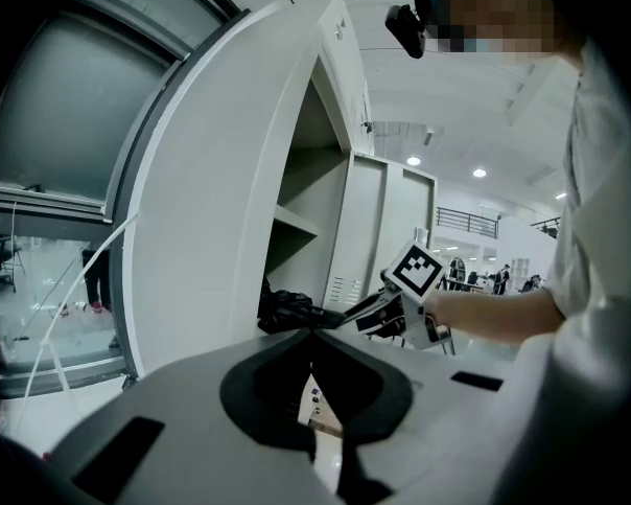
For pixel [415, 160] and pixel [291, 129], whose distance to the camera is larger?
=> pixel [415, 160]
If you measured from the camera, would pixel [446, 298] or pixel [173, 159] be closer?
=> pixel [173, 159]
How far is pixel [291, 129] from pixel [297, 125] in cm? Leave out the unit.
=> 25.0
